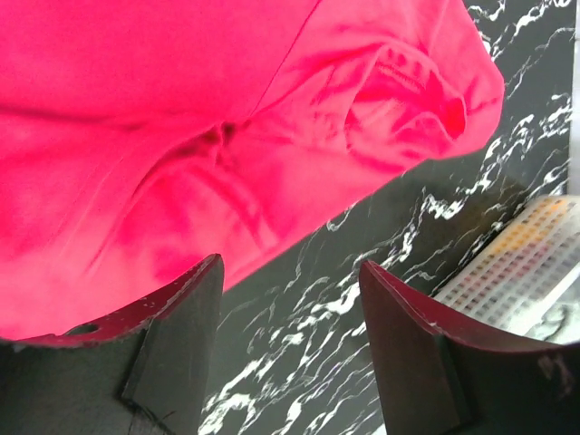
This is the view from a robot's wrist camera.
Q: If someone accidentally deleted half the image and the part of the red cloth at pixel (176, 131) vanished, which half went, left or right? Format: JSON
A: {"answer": "left"}
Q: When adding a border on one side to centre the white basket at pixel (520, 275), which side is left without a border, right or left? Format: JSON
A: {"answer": "left"}
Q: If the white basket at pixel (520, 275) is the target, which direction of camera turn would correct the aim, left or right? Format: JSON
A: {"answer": "right"}
